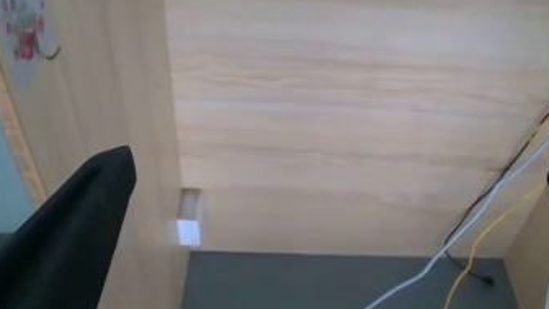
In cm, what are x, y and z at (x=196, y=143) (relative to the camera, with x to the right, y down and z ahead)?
(-13.3, -1.6, 98.1)

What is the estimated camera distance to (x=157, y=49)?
30.29 inches

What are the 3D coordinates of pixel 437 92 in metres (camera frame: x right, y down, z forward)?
(0.272, -0.100, 0.914)

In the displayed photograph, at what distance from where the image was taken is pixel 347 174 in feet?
3.416

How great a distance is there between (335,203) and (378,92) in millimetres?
276

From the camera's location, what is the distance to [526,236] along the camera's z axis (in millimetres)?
1119

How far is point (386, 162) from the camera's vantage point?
102.2cm

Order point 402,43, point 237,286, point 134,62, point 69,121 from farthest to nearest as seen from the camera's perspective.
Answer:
point 237,286, point 402,43, point 134,62, point 69,121

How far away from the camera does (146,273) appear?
73.9cm

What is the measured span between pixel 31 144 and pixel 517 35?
29.29 inches

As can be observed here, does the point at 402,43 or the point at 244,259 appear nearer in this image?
the point at 402,43

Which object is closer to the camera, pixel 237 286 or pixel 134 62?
pixel 134 62

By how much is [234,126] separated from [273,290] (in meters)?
0.378

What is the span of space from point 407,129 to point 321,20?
0.267 metres

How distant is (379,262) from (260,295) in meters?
0.271

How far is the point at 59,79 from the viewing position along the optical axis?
382mm

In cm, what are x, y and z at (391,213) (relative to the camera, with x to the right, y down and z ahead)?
(24.1, 12.5, 111.9)

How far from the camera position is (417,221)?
3.729 feet

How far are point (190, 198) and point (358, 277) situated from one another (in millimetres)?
402

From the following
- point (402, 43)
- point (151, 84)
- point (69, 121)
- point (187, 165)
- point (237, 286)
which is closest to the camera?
point (69, 121)

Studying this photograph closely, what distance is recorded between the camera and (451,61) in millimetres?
874

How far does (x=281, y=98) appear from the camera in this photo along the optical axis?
3.013 ft

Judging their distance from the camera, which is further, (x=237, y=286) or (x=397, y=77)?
(x=237, y=286)
